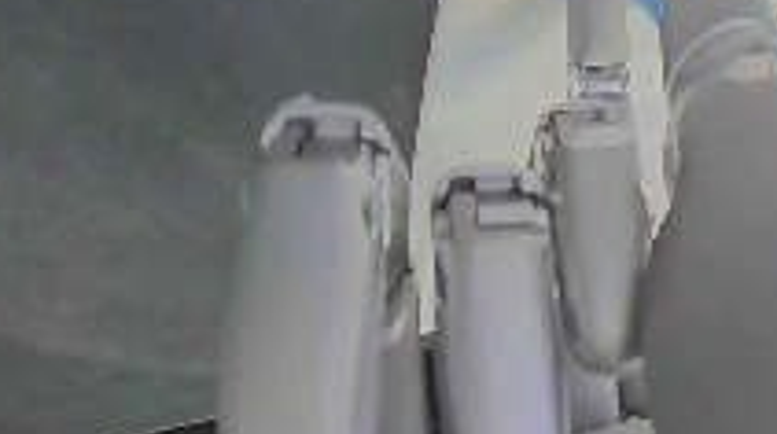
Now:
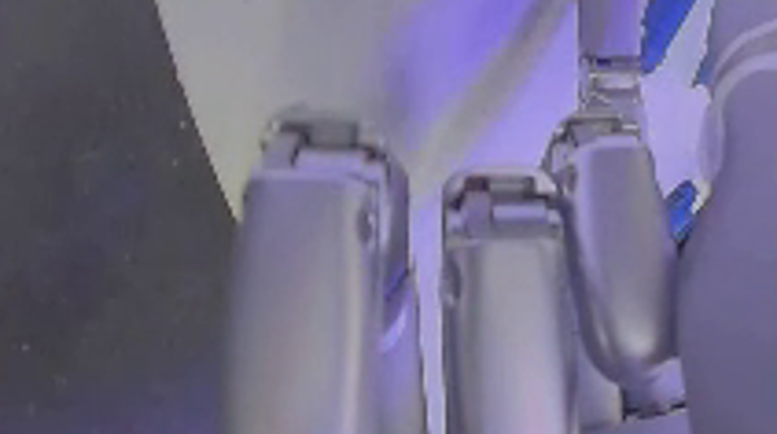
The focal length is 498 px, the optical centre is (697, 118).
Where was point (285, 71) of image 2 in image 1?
out of view
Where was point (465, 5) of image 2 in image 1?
out of view
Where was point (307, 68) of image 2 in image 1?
out of view
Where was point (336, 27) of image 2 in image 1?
out of view
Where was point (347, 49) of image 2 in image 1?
out of view
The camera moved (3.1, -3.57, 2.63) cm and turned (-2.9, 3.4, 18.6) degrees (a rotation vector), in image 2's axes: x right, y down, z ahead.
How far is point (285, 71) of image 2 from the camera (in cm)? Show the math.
Same point in image 1: out of view, so can't triangulate
Depth by eye ≈ 7.1 cm
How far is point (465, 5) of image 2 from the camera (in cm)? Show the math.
Same point in image 1: out of view, so can't triangulate
Depth by eye ≈ 10.0 cm
